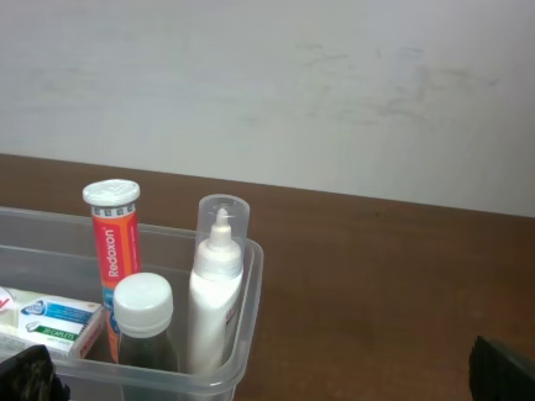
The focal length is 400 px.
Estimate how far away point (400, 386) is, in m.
0.307
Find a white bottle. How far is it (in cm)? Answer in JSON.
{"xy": [218, 270], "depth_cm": 23.9}
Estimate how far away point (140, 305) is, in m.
0.199
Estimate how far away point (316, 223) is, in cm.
53.1
